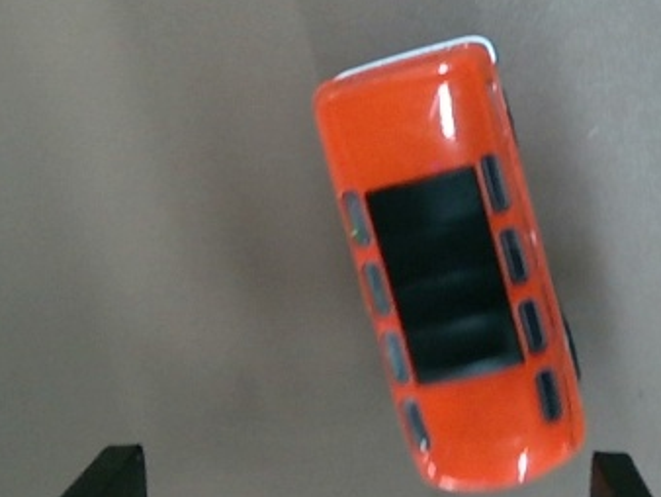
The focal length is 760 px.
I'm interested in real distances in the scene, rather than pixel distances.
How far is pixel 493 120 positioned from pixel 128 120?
0.411 feet

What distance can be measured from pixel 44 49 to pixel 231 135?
67mm

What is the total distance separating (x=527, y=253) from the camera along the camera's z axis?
0.18 m

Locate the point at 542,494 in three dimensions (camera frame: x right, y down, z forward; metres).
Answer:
(0.069, 0.079, 0.242)

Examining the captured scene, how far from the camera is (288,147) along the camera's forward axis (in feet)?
0.78

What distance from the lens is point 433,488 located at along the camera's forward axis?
25.0 centimetres

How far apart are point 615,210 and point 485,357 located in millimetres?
70

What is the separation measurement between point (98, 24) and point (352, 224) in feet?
0.38

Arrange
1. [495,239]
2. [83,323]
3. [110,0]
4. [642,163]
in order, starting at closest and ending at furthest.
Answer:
[495,239] < [642,163] < [110,0] < [83,323]

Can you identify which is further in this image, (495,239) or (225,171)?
(225,171)

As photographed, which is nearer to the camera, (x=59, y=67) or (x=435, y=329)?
(x=435, y=329)

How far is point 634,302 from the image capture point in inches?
8.81

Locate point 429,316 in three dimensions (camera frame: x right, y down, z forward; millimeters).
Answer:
(25, 16, 186)

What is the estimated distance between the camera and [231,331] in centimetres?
25.5

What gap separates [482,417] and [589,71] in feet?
0.34

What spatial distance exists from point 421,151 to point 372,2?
68mm

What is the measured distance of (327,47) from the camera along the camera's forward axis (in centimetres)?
22.9

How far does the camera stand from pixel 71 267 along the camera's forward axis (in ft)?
0.86

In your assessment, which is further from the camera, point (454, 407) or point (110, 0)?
point (110, 0)

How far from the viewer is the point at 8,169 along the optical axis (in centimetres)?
26.1

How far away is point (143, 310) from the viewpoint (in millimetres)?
260

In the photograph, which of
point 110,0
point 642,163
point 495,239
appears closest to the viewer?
point 495,239

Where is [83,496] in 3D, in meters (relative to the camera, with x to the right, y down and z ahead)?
(-0.041, 0.042, 0.137)
